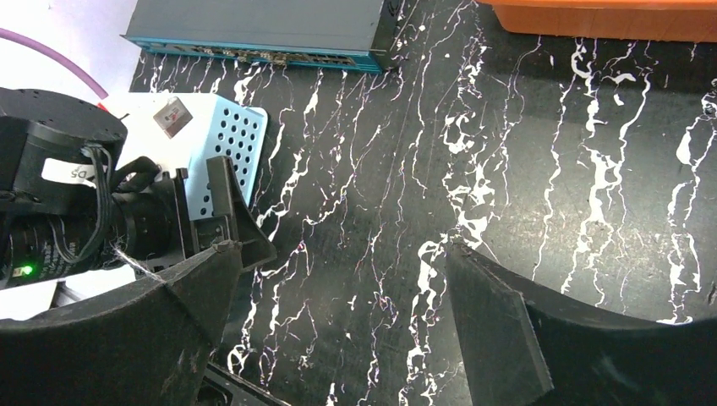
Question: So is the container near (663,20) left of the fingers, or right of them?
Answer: The lateral correction needed for the container near (663,20) is to the right.

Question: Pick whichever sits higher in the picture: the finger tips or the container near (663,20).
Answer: The container near (663,20) is higher in the picture.

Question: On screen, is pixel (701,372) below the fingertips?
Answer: Yes.

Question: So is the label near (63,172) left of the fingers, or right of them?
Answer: The lateral correction needed for the label near (63,172) is to the left.

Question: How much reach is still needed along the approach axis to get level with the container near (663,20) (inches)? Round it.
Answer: For the fingertips to be even with the container near (663,20), the arm must advance 8 in.

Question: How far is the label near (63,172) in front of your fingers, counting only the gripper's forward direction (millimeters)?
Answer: The label near (63,172) lies ahead of the gripper tips, along the gripper axis, by 65 mm.

